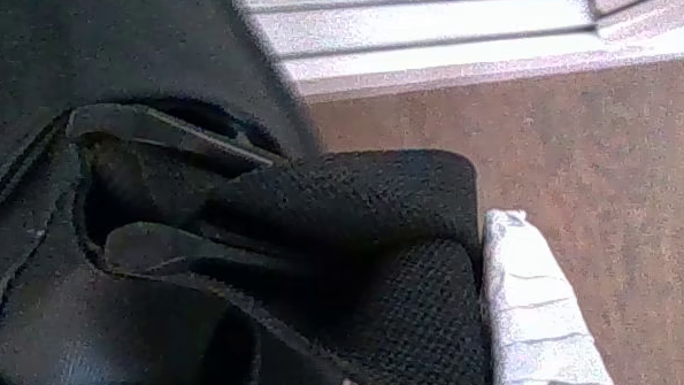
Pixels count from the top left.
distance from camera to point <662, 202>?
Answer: Roughly 0.981 metres.
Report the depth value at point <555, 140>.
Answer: Roughly 0.891 metres.
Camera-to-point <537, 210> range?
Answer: Roughly 0.861 metres.
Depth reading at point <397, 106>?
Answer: Roughly 0.771 metres.
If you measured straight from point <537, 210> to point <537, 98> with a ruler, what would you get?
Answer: Roughly 0.137 metres.
